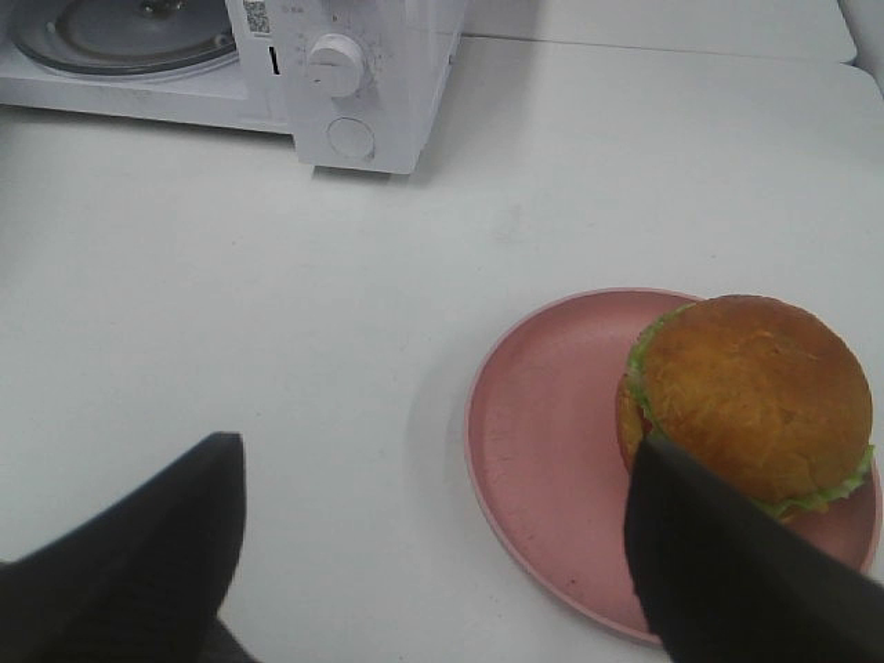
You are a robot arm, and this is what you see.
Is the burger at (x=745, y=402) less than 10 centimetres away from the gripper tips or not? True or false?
false
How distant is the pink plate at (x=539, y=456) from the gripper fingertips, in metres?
0.265 metres
